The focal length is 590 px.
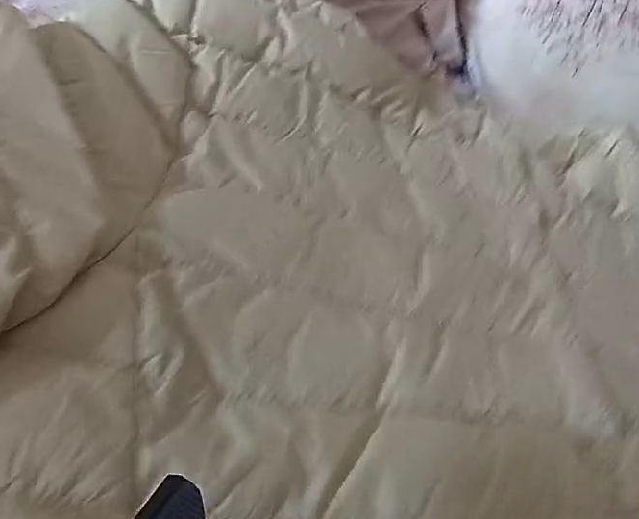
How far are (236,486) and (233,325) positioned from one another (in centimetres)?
5.6

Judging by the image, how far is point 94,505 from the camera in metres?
0.14

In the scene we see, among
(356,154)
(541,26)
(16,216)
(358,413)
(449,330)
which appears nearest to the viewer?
(16,216)

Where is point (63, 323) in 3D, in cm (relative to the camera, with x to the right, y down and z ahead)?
(-8.1, 1.8, 17.2)

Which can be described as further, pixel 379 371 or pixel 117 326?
pixel 379 371

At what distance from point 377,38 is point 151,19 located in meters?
0.14

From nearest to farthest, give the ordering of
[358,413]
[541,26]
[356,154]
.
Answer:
[358,413]
[356,154]
[541,26]

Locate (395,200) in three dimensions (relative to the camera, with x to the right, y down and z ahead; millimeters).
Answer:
(35, -28, 274)

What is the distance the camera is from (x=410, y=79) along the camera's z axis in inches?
13.57

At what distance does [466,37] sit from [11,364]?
36.2 cm

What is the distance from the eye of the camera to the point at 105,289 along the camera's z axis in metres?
0.18

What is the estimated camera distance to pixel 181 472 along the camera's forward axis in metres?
0.16

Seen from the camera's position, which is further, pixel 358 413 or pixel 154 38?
pixel 154 38

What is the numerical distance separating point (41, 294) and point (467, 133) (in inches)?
10.29

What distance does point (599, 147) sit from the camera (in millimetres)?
389

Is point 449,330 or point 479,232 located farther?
point 479,232

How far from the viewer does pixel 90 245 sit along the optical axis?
186mm

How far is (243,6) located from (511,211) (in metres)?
0.18

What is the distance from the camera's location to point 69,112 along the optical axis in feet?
0.68

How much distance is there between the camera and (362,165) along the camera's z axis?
0.28m

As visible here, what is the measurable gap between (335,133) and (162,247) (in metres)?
0.12

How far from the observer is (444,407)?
211mm

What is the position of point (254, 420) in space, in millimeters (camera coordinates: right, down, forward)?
(-21, 50, 180)
